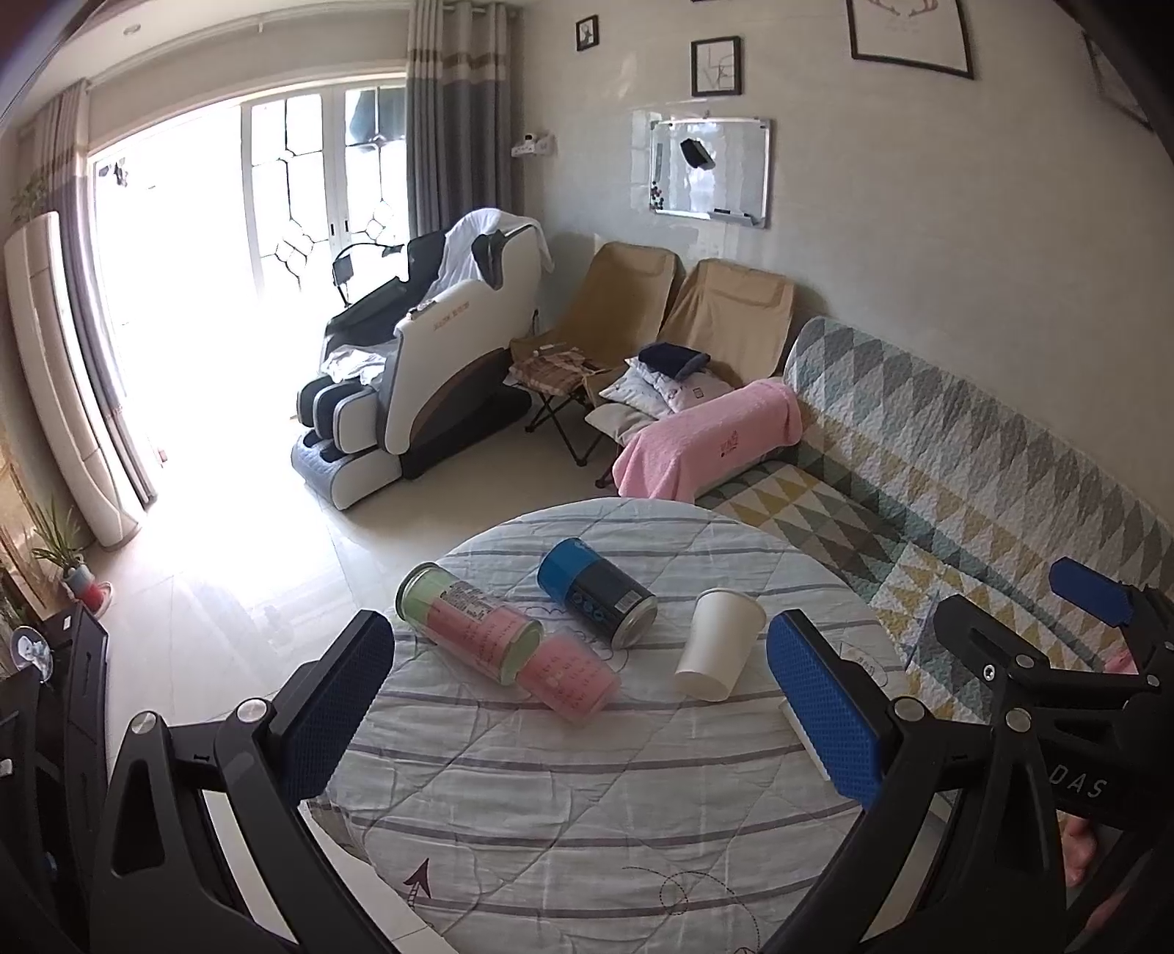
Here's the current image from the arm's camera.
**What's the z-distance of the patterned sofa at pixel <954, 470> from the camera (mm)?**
Around 920 millimeters.

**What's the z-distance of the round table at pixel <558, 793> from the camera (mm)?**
Around 300 millimeters.

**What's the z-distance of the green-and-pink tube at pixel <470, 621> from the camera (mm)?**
Around 373 millimeters.

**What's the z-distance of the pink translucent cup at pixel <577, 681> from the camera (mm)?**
Around 337 millimeters.

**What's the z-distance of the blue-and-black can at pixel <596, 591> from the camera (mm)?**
Around 412 millimeters.

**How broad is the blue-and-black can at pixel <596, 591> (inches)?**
Around 2.4 inches.

